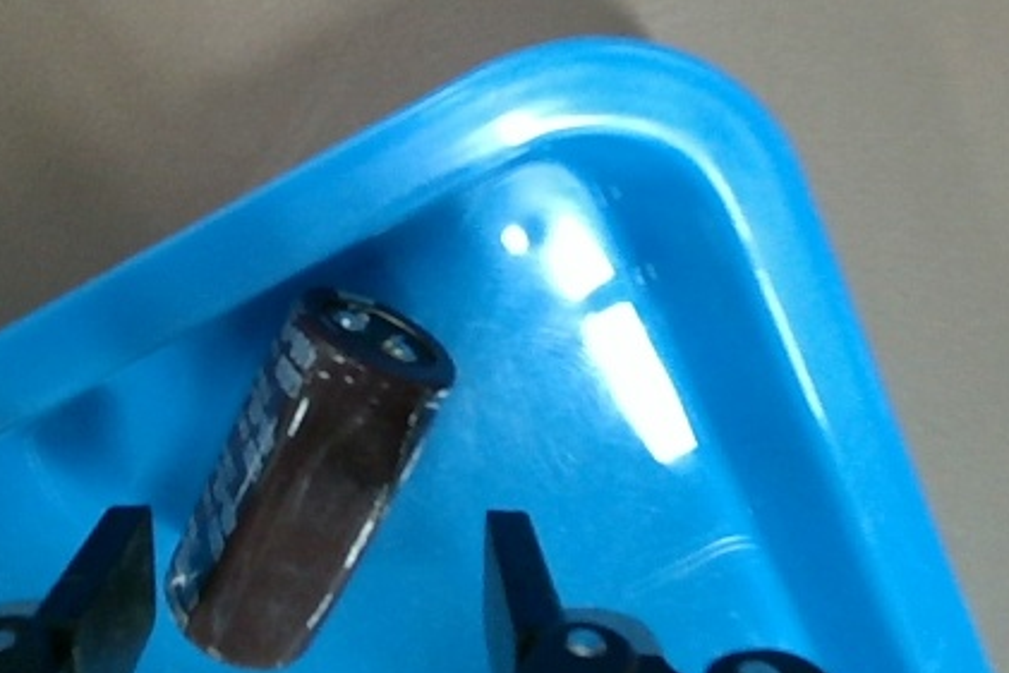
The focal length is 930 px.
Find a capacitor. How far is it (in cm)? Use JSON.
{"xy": [307, 477], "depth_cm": 14.0}
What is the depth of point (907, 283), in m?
0.18
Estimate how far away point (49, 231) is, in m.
0.16
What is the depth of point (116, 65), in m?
0.15
